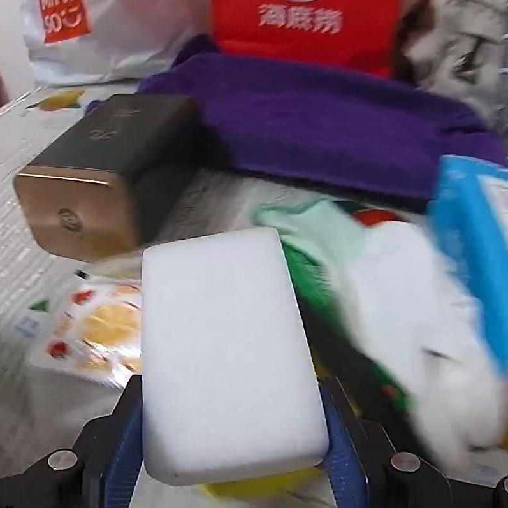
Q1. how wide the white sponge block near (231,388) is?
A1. 5 cm

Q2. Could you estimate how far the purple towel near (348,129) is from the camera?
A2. 35 cm

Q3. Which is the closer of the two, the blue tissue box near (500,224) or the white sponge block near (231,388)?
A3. the white sponge block

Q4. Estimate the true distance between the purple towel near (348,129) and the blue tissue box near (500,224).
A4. 22 cm

